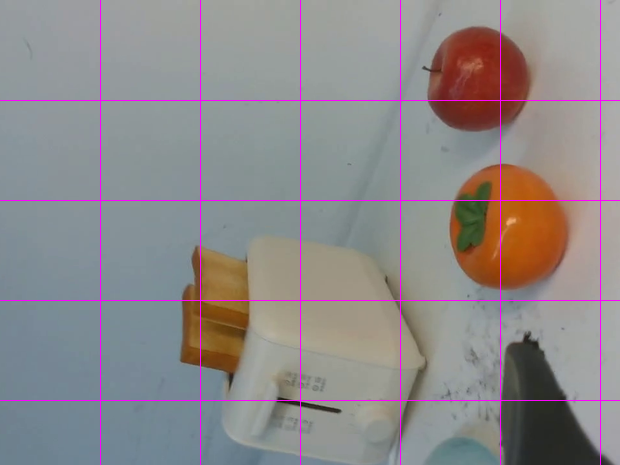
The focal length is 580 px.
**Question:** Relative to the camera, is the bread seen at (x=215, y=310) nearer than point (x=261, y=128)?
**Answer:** yes

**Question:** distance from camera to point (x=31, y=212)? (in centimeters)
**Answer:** 78.2cm from the camera.

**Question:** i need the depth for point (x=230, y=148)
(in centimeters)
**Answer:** About 78.7cm from the camera.

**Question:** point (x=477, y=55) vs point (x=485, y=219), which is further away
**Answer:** Point (x=477, y=55), I'd say.

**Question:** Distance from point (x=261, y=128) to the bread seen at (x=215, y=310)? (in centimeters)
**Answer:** It comes to 32.7cm.

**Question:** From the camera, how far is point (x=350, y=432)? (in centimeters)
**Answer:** Somewhere near 51.5cm.

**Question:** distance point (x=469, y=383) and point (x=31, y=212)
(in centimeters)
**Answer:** Around 59.7cm, point to point.

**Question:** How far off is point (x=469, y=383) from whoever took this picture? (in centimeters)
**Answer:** 45.8cm, roughly.

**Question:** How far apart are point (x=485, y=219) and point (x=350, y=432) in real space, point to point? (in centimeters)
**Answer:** Estimated: 24.9cm.

